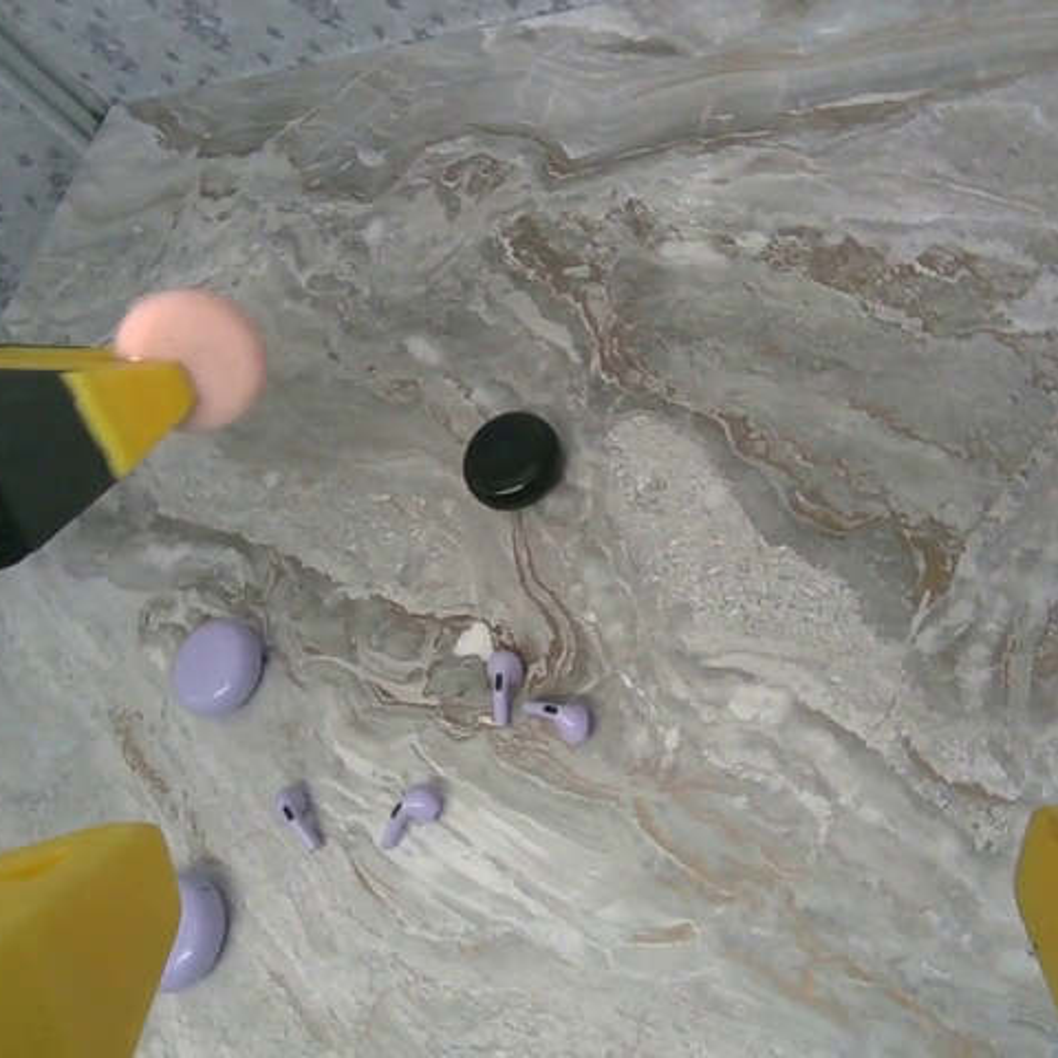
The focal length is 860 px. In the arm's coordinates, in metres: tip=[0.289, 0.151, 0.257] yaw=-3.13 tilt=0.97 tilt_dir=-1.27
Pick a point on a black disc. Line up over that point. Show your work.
Black disc: at (516, 459)
Going straight down, the gripper lands at: (872, 925)
Gap right in the image ≈ -0.125 m
Gap up in the image ≈ 0.200 m
Image right, in the arm's axes = (cos(yaw), sin(yaw)) = (cos(-3.13), sin(-3.13)) = (-1.000, -0.012)
Image up, in the arm's axes = (-sin(yaw), cos(yaw)) = (0.012, -1.000)
Move = gap right * image right + gap up * image up = -0.125 * (-1.000, -0.012) + 0.200 * (0.012, -1.000) = (0.127, -0.199) m
Target = tip + move = (0.289, 0.151) + (0.127, -0.199) = (0.416, -0.048) m
Distance to move = sqrt(0.127^2 + (-0.199)^2) = 0.236 m
Lined up before the move (within 0.02 m)? 0.236 >= 0.02, so no
